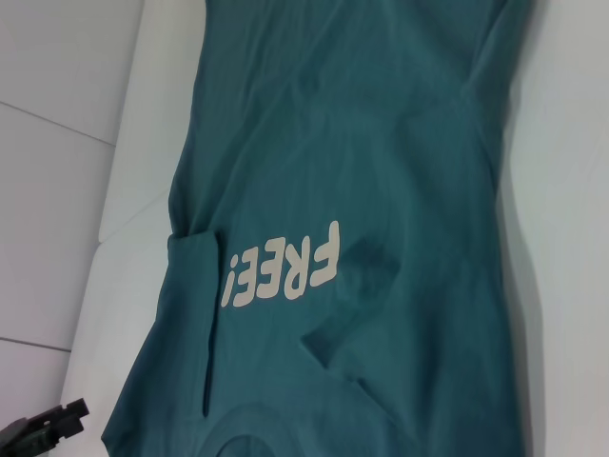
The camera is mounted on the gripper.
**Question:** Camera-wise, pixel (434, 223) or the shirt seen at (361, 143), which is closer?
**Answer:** pixel (434, 223)

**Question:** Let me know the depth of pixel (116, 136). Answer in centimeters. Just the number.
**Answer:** 118.2

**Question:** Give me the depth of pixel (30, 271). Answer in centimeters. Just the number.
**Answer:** 100.1

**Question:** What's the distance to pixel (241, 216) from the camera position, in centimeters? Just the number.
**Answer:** 56.8

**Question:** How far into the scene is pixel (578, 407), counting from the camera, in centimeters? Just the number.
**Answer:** 25.0

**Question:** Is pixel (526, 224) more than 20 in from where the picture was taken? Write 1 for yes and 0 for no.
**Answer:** 0

